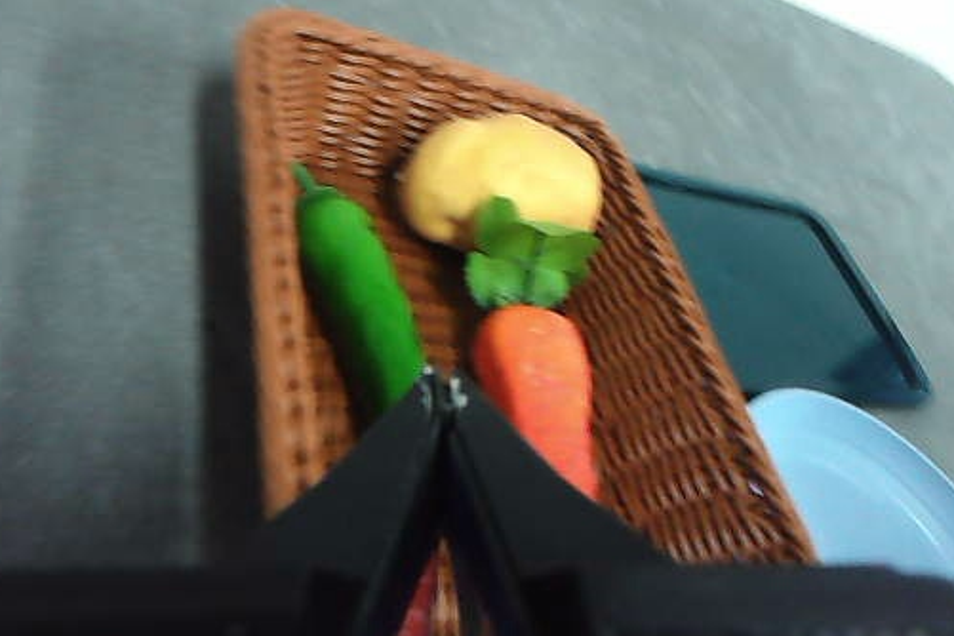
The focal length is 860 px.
Out of the carrot at (x=537, y=374) and the potato at (x=501, y=174), which is closer to the end effector? Tell me briefly.
Answer: Closer one's the carrot.
The plate at (x=876, y=492): left or right of the hand? Tell me briefly.
Answer: Right for the plate at (x=876, y=492).
How far do you have to raise or lower the gripper, in its own frame, to point straight at the plate at (x=876, y=492)? Tell me briefly.
Answer: Jog 20.9 centimetres down.
How far left or right should I steer the arm to line up with the basket at (x=277, y=149)? Tell me briefly.
Answer: 5.6 centimetres to the left.
For the next grasp on the green pepper at (x=358, y=296), shift left or shift right? Tell me briefly.
Answer: Hmm, left.
